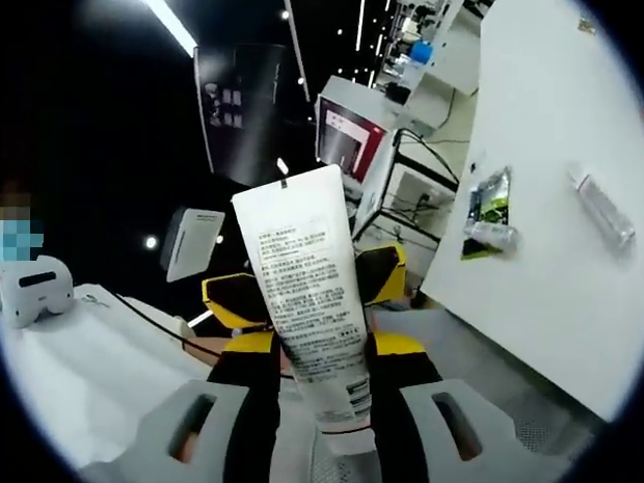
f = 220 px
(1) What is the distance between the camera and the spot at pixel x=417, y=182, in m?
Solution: 1.86m
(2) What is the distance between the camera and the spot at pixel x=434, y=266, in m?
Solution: 0.42m
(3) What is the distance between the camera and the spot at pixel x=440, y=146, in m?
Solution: 2.78m
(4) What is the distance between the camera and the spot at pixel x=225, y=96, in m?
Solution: 0.55m
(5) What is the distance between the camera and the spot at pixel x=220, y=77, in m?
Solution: 0.50m
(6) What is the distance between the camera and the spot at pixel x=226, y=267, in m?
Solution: 4.27m
